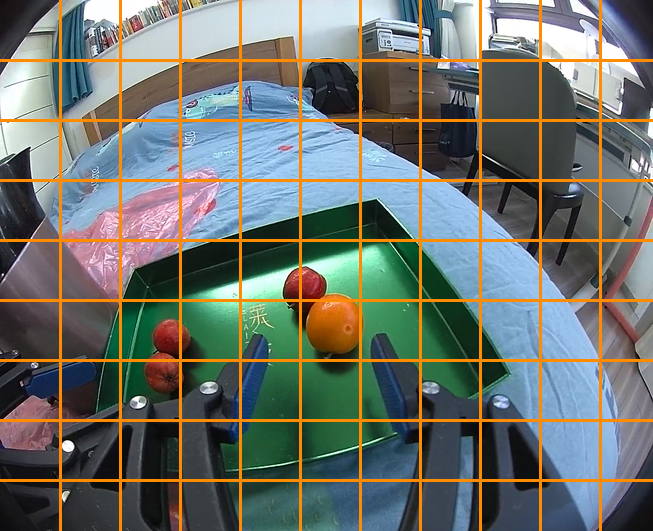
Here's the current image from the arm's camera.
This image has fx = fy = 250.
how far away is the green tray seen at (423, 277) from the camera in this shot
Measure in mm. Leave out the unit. 202
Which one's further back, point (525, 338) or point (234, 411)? point (525, 338)
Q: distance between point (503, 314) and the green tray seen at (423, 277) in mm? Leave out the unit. 79
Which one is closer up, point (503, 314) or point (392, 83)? point (503, 314)
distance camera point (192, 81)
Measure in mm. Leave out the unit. 1057
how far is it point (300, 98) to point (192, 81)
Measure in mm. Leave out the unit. 732
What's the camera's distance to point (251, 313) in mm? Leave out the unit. 212
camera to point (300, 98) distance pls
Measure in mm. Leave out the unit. 1098
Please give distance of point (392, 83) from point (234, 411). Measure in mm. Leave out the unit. 1601
